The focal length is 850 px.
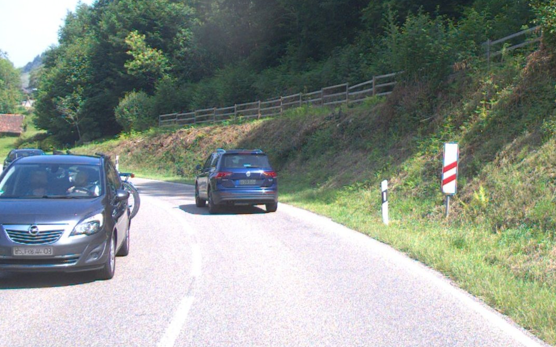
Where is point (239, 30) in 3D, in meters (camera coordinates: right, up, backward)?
(-2.96, 10.43, -65.24)

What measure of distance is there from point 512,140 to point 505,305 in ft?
30.6

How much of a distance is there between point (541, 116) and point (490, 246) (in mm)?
6191

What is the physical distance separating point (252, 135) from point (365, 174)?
1758cm

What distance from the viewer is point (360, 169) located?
27.4 m

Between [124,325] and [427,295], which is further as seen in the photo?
[427,295]

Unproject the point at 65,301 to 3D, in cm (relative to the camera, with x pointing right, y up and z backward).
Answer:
(-233, -135, -968)

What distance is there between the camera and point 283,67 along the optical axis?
54.1 m

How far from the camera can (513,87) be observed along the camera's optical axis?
20703 mm

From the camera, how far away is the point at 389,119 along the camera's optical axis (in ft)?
93.4

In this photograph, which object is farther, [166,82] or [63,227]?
[166,82]

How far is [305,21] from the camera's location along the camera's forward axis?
5165 centimetres

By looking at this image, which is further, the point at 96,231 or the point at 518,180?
the point at 518,180

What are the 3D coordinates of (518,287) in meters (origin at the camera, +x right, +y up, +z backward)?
(2.59, -1.18, -8.97)

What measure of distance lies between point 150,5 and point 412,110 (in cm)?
4838

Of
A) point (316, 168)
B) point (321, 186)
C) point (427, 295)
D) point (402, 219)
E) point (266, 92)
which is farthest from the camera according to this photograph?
point (266, 92)

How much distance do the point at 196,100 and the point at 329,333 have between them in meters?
55.7

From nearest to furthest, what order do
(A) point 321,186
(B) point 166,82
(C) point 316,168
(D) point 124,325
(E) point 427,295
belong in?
(D) point 124,325 < (E) point 427,295 < (A) point 321,186 < (C) point 316,168 < (B) point 166,82

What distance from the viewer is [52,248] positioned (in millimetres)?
11290

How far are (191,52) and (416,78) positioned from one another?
145 feet

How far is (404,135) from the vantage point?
2655cm

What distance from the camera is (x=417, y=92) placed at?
27.0 meters

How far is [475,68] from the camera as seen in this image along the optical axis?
24412mm
